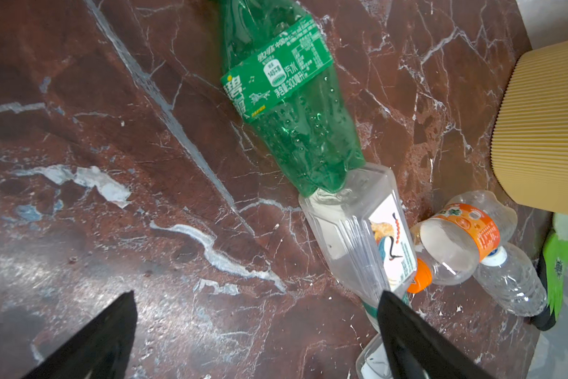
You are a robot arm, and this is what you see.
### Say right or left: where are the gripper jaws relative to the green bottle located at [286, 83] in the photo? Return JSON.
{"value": "left"}

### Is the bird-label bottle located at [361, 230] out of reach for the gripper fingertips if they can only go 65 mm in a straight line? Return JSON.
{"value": true}

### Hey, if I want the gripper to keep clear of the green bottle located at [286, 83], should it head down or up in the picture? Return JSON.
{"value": "down"}

